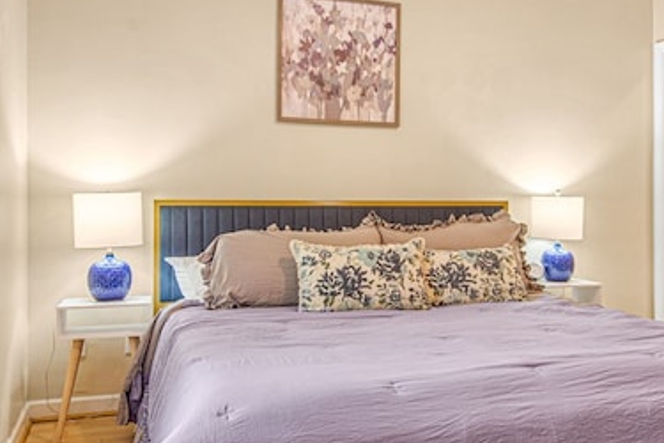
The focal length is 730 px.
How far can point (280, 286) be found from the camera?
3.42m

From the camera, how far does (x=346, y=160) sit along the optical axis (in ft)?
14.0

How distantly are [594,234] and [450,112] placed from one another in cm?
129

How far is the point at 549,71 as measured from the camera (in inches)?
183

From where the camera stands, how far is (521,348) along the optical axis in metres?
2.50

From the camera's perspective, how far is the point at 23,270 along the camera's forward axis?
12.3ft

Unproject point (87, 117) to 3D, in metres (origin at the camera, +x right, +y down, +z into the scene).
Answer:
(-1.27, -0.54, 3.89)

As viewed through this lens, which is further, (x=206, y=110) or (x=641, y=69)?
(x=641, y=69)

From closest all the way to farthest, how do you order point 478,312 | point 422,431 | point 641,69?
point 422,431 < point 478,312 < point 641,69

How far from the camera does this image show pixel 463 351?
246 centimetres

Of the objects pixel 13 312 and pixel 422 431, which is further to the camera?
pixel 13 312

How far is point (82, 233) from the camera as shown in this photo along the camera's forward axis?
3.59 m

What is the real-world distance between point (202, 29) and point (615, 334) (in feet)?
8.73

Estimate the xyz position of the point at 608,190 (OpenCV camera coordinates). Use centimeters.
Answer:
(185, -21, 477)

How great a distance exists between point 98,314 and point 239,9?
5.91 ft

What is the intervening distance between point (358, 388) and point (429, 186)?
2.52 metres

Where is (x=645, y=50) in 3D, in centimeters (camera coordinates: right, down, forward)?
(214, -117, 482)

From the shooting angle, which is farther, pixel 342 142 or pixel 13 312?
pixel 342 142

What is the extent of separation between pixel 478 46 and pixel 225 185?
5.89 feet

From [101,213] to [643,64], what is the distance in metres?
3.60

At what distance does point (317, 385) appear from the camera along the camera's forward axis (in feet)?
6.73

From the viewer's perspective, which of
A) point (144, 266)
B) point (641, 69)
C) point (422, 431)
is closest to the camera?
point (422, 431)

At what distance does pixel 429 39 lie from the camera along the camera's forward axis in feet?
14.4
